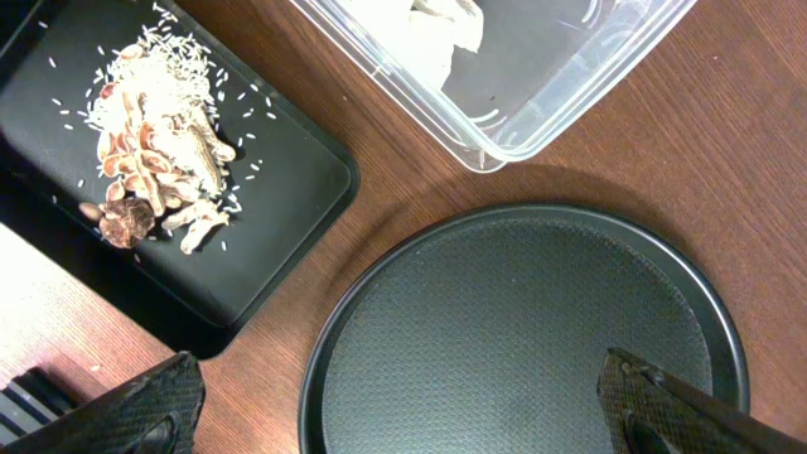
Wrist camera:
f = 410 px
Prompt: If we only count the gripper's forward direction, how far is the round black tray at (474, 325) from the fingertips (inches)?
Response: 7.6 in

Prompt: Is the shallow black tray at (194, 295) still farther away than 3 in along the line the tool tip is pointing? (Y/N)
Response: Y

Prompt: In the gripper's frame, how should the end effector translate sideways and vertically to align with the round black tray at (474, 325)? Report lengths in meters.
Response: Right: 0.057 m, down: 0.146 m

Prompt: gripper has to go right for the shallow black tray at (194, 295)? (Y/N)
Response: N

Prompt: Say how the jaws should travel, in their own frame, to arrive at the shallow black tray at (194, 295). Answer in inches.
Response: Left: 6.5 in, down: 4.6 in, forward: 7.6 in

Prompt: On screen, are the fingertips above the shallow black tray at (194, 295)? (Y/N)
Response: N

